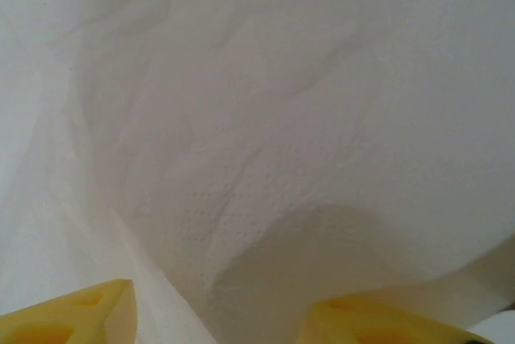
The white napkin at (254, 107) is the target. How far do I shift sideways and vertically to align? A rough figure will do.
Answer:
I'd say 1 cm right and 4 cm up.
